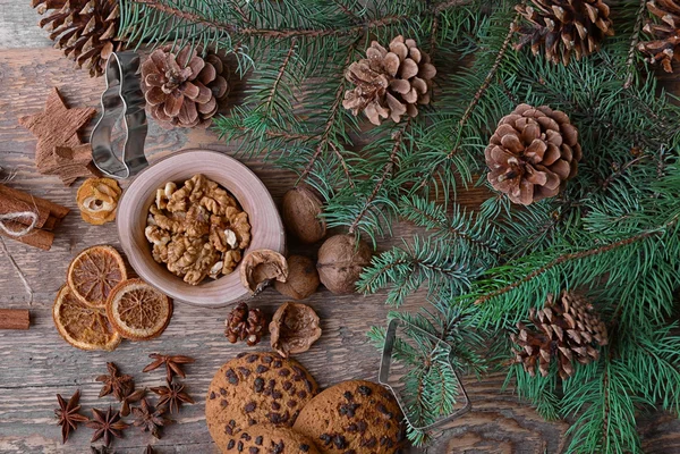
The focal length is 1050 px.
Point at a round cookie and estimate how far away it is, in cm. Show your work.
Pixel: (256, 394)
Opposite edges: (205, 414), (308, 373)
Size in the image = √((308 − 205)² + (414 − 373)²) = 111 px
True size ≈ 8.2 cm
Distance from the camera = focal length × true size ÷ size in the image = 1050 × 8.2 ÷ 111 = 77.6 cm
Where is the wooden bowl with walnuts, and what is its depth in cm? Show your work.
Pixel: (197, 226)
Opposite edges: (118, 229), (281, 223)
Size in the image = √((281 − 118)² + (229 − 223)²) = 163 px
True size ≈ 11.9 cm
Distance from the camera = focal length × true size ÷ size in the image = 1050 × 11.9 ÷ 163 = 76.7 cm
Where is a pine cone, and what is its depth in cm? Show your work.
Pixel: (533, 153)
Opposite edges: (504, 192), (562, 112)
Size in the image = √((562 − 504)² + (192 − 112)²) = 99 px
True size ≈ 6.3 cm
Distance from the camera = focal length × true size ÷ size in the image = 1050 × 6.3 ÷ 99 = 66.8 cm
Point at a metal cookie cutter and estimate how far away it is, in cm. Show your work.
Pixel: (125, 109)
Opposite edges: (118, 177), (125, 51)
Size in the image = √((125 − 118)² + (177 − 51)²) = 126 px
True size ≈ 9.3 cm
Distance from the camera = focal length × true size ÷ size in the image = 1050 × 9.3 ÷ 126 = 77.5 cm
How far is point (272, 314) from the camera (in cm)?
80.1
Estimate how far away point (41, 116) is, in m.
0.798
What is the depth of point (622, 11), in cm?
72.3
